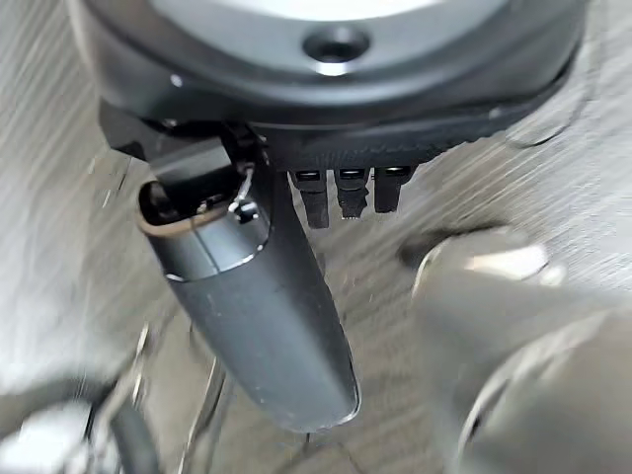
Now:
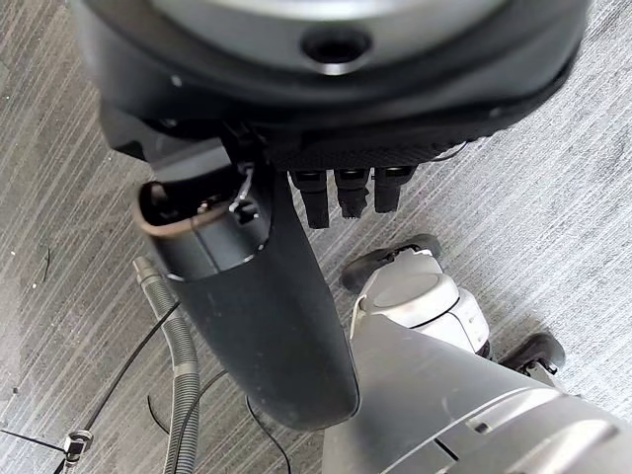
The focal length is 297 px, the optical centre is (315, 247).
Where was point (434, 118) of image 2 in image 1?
on the gripper
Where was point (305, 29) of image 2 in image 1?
on the gripper
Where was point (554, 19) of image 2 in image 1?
on the gripper
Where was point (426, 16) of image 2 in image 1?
on the gripper
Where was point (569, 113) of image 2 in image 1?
out of view
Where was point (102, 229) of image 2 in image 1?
hidden
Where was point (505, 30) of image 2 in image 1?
on the gripper
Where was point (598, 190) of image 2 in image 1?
out of view
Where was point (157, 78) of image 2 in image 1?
on the gripper
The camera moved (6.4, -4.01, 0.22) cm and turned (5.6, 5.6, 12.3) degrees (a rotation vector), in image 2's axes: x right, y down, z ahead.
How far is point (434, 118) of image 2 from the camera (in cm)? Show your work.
In image 1: it moves with the camera, so can't triangulate
Depth: about 5.7 cm
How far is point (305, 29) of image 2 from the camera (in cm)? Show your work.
In image 1: it moves with the camera, so can't triangulate
Depth: about 4.5 cm
